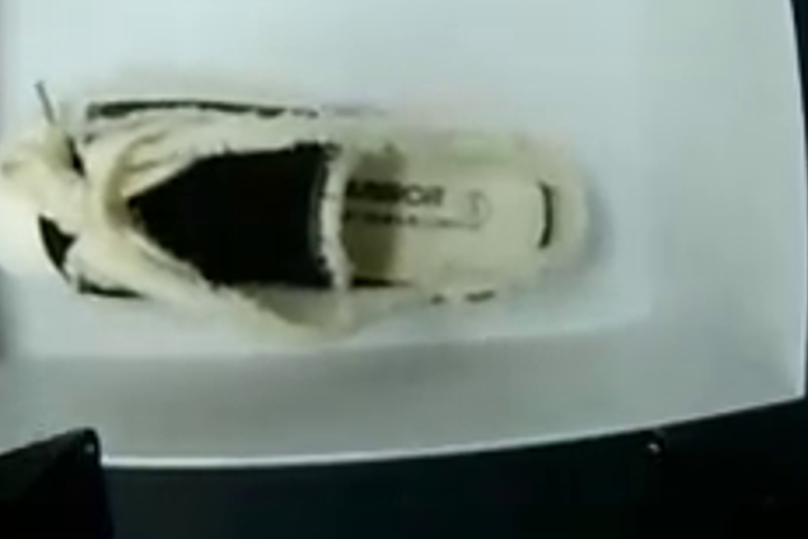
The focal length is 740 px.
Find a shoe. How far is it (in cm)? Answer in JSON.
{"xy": [302, 222], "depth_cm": 27.8}
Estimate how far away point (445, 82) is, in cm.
34.0
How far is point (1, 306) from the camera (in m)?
0.34
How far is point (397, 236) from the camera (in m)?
0.31
